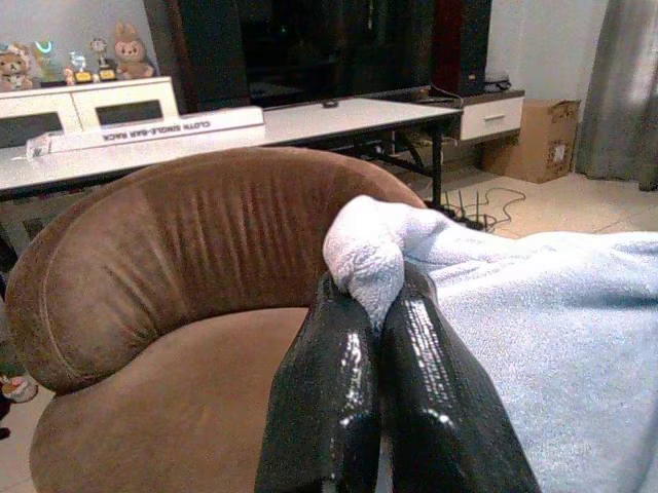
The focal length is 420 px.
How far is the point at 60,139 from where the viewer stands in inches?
50.78

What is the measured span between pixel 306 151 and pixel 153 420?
0.657m

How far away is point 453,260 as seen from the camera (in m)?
0.119

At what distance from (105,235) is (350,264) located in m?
0.924

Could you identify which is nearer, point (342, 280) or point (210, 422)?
point (342, 280)

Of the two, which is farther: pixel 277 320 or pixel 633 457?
pixel 277 320

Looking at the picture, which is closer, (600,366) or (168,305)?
(600,366)

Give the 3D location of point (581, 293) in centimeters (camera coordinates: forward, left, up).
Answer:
(11.1, -6.6, -1.2)

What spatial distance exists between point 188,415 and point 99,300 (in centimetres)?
30.8

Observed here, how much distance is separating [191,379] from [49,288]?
30.9cm

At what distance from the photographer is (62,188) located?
0.976 metres

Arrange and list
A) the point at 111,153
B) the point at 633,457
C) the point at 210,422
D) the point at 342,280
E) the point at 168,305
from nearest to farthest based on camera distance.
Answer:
the point at 342,280 → the point at 633,457 → the point at 210,422 → the point at 168,305 → the point at 111,153

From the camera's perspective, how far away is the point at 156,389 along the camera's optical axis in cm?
76.6

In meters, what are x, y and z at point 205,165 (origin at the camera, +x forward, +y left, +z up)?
(0.991, 0.300, 0.193)

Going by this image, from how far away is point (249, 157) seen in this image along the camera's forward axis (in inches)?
39.69

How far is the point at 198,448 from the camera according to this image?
0.648m

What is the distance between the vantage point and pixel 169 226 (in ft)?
3.101

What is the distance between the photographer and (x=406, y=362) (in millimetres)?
66

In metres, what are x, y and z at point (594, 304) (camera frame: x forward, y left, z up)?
(0.111, -0.069, -0.015)

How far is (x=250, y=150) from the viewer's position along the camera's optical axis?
102.9cm

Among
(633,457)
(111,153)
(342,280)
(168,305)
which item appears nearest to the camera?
(342,280)

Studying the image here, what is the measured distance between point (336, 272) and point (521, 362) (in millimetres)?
54

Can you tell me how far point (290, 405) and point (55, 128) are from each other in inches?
69.87
